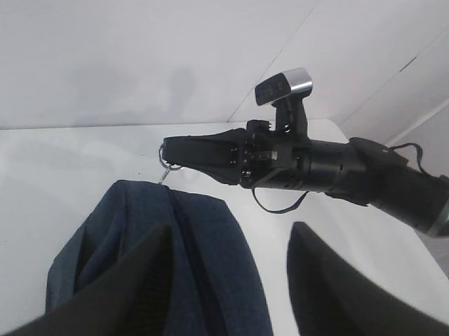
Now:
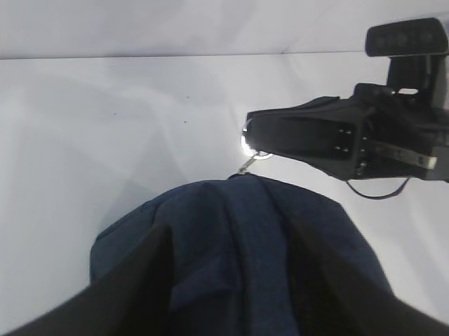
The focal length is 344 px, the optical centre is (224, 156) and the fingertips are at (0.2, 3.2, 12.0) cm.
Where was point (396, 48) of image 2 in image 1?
[270, 96]
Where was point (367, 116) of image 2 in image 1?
[249, 137]
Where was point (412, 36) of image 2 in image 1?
[275, 87]
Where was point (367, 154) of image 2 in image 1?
[249, 163]
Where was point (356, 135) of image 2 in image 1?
[239, 150]
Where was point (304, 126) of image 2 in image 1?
[205, 145]
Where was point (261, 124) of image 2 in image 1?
[173, 145]
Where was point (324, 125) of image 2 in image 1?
[221, 146]
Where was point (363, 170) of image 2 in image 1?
[249, 177]
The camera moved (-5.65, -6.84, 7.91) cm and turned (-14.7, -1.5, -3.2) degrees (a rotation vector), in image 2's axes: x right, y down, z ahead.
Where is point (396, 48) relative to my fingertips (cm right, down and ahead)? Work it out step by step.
In image 1: (270, 96)
Lens distortion: small
Without the rotation = (270, 96) rotated by (14.7, 1.5, 3.2) degrees = (290, 1)
Parallax in x = 290 - 396 = -106 px
Pixels from centre = 290 - 224 = 66 px
Depth = (focal length * move right - pixels from centre * move ahead) / parallax = (344 * (-5.65) - 66 * 7.91) / (-106) = (-1943.6 - 522.06) / (-106) = -2465.66 / (-106) = 23.3 cm
Right of the camera = (x - centre x) * depth / focal length = (396 - 224) * 23.3 / 344 = 11.7 cm
Down from the camera = (y - centre y) * depth / focal length = (48 - 156) * 23.3 / 344 = -7.3 cm
From the fingertips = (right, down, depth) - fingertips = (11.7, -7.3, 23.3) - (0.2, 3.2, 12.0) = (11.5, -10.5, 11.3) cm
Would closing now pinch that exact spot? no
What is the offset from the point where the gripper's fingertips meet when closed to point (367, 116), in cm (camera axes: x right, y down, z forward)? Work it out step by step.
In image 1: (249, 137)
Lens distortion: small
Without the rotation = (249, 137) rotated by (14.7, 1.5, 3.2) degrees = (263, 47)
Parallax in x = 263 - 367 = -104 px
Pixels from centre = 263 - 224 = 39 px
Depth = (focal length * move right - pixels from centre * move ahead) / parallax = (344 * (-5.65) - 39 * 7.91) / (-104) = (-1943.6 - 308.49) / (-104) = -2252.09 / (-104) = 21.7 cm
Right of the camera = (x - centre x) * depth / focal length = (367 - 224) * 21.7 / 344 = 9.0 cm
Down from the camera = (y - centre y) * depth / focal length = (116 - 156) * 21.7 / 344 = -2.5 cm
From the fingertips = (right, down, depth) - fingertips = (9.0, -2.5, 21.7) - (0.2, 3.2, 12.0) = (8.8, -5.7, 9.7) cm
Would closing now pinch that exact spot? no
